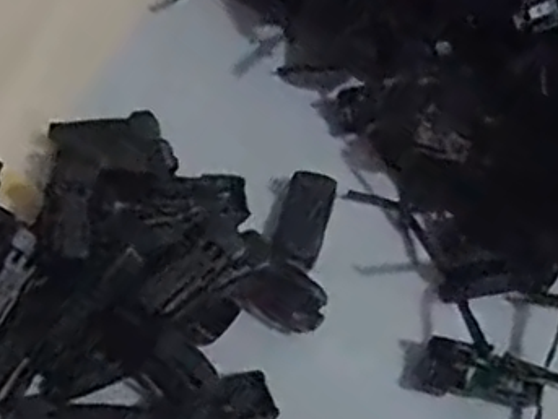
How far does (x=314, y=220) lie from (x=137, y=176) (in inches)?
3.11

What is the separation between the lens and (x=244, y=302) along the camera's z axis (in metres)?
0.373

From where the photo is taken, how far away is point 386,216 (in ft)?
1.337

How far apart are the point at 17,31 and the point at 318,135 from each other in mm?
166

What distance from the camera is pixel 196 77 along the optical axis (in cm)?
46.0

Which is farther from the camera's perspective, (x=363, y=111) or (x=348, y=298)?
(x=363, y=111)

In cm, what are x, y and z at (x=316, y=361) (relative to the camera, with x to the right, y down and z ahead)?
(1.5, 6.2, 36.9)

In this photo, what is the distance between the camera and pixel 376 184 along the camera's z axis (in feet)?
1.398

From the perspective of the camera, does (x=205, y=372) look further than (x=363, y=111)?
No

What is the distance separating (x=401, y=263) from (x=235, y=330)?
0.264 feet

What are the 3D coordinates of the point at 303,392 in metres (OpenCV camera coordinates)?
(0.010, 0.073, 0.361)

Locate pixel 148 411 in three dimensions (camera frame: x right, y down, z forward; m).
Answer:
(-0.049, 0.077, 0.348)

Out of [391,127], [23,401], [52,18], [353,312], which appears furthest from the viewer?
[52,18]

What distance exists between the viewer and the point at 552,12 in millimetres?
387

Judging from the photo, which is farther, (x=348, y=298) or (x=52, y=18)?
(x=52, y=18)

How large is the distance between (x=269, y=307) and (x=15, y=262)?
0.338ft

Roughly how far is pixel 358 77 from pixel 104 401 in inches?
7.55

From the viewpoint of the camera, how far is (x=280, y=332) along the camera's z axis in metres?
0.372

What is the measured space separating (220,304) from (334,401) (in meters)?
0.060

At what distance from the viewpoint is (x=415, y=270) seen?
39.7 cm

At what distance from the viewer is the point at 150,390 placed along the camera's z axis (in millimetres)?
351

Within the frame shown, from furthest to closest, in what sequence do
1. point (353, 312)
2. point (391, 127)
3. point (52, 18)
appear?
point (52, 18) > point (391, 127) > point (353, 312)

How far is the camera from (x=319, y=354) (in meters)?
0.371
